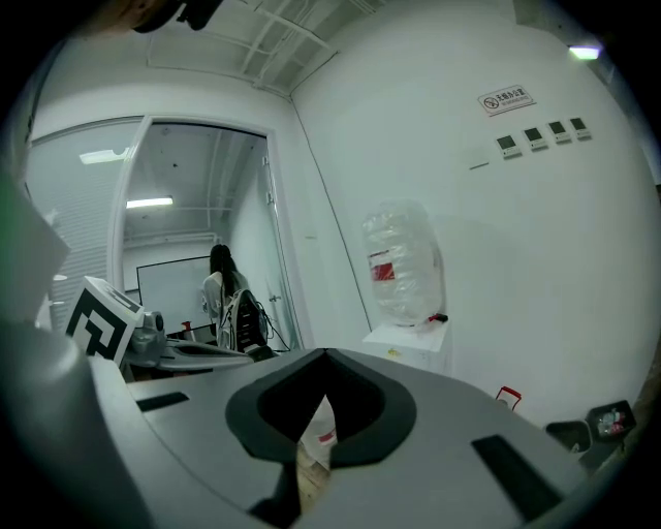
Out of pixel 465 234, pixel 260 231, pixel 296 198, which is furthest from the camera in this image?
pixel 260 231

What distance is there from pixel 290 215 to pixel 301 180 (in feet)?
1.049

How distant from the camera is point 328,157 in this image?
907 mm

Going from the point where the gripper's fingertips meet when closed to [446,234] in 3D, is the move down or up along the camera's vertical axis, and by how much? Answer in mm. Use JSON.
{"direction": "up", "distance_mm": 188}

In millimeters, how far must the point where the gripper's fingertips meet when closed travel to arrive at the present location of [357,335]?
923

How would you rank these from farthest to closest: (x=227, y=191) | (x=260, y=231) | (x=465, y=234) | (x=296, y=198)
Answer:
(x=227, y=191) → (x=260, y=231) → (x=296, y=198) → (x=465, y=234)

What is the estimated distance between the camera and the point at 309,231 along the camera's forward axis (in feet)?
3.446

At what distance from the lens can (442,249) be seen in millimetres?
571

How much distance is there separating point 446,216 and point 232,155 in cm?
306.0

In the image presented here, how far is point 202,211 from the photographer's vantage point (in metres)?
2.863

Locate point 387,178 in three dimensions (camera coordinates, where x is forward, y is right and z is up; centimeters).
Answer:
(68.3, 28.4, 43.5)

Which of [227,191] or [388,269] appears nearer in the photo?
[388,269]

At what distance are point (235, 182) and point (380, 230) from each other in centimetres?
329.4

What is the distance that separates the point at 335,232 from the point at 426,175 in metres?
0.585

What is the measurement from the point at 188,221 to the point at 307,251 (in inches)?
149.16

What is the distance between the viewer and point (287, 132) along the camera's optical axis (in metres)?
1.063

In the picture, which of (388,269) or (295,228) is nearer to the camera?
(388,269)

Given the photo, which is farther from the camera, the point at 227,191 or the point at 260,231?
the point at 227,191

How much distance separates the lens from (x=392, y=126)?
600mm

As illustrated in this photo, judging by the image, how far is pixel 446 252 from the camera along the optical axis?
0.559 meters

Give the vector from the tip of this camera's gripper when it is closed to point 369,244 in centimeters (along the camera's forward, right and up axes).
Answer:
(47.4, 15.6, 13.8)

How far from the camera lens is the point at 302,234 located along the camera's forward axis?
1.015 m

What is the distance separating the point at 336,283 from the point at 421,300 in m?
0.600

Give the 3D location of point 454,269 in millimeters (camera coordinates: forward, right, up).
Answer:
(542, 513, -10)

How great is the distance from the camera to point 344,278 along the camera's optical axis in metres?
0.951

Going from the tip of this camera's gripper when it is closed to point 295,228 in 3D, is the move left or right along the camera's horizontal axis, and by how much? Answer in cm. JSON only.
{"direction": "left", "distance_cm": 21.7}

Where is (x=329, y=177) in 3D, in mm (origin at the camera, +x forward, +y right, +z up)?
(927, -1, 578)
